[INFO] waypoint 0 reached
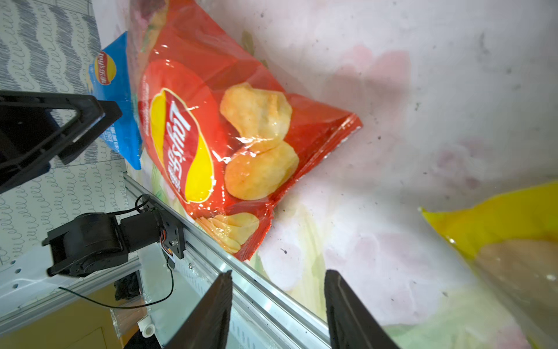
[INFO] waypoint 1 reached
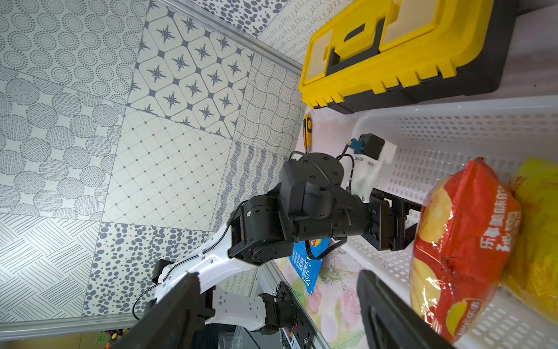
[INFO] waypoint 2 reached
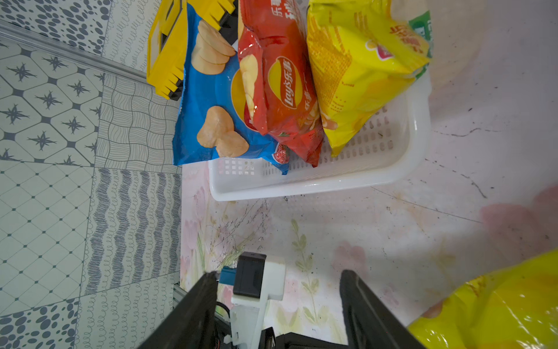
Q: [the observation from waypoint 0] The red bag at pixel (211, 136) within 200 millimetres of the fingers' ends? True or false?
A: true
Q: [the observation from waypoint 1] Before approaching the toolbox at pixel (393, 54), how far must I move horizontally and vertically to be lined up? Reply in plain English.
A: Adjust 170 millimetres right and 102 millimetres up.
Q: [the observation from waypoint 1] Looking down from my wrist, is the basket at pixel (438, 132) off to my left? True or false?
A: false
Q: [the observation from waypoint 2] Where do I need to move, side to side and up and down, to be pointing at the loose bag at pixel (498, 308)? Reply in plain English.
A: You'd go 164 millimetres right and 62 millimetres down.
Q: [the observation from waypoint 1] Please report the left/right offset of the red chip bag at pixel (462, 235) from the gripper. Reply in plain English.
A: Just about 165 millimetres right.
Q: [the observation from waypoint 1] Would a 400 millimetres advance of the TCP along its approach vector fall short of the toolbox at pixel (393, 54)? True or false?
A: false
